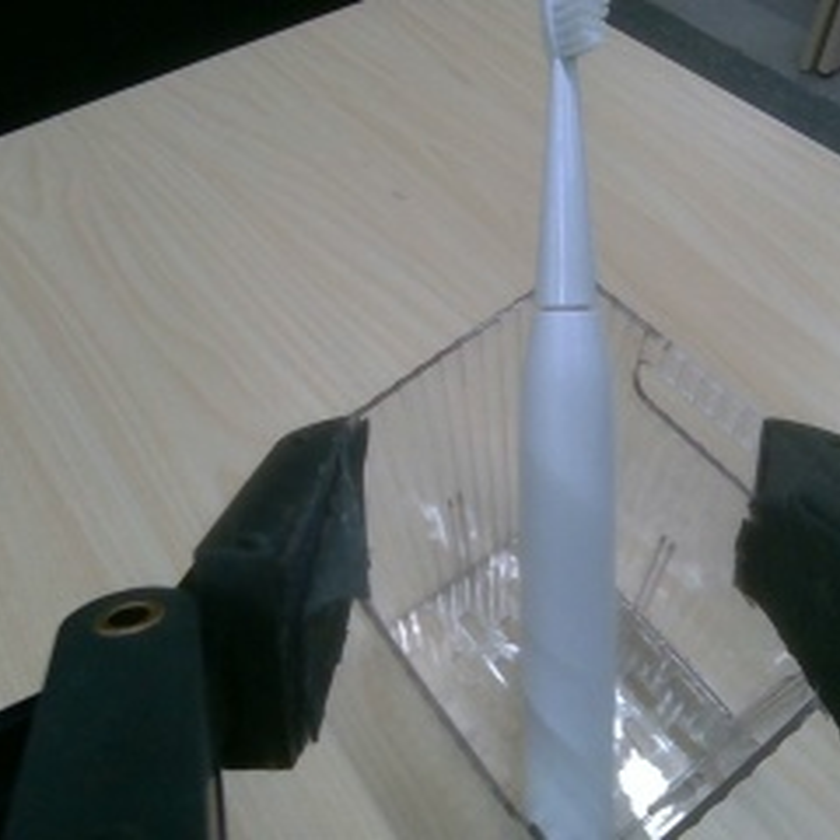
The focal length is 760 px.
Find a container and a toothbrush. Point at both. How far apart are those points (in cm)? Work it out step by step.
Container: at (449, 456), depth: about 21.5 cm
Toothbrush: at (561, 351), depth: about 17.8 cm
Difference across the image: about 3.8 cm
Depth difference = 21.5 - 17.8 = 3.7 cm
Total distance = sqrt(difference across the image^2 + depth difference^2) = sqrt(3.8^2 + 3.7^2) = 5.3 cm
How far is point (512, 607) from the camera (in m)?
0.264
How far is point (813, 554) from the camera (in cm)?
8.3
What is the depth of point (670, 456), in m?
0.199
